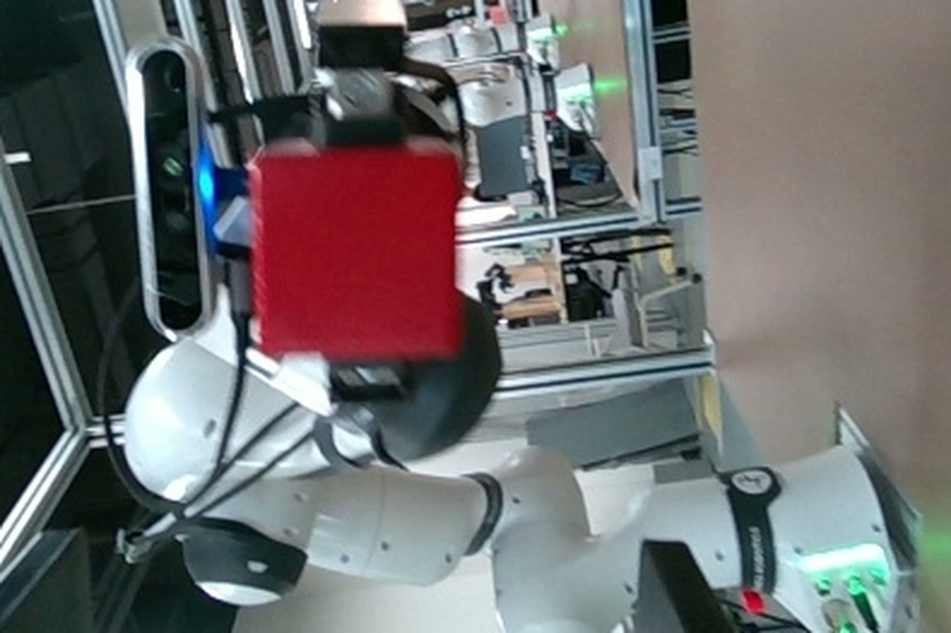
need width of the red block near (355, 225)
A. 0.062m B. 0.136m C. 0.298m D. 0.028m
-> A.
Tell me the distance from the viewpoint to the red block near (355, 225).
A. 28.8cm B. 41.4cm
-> A.
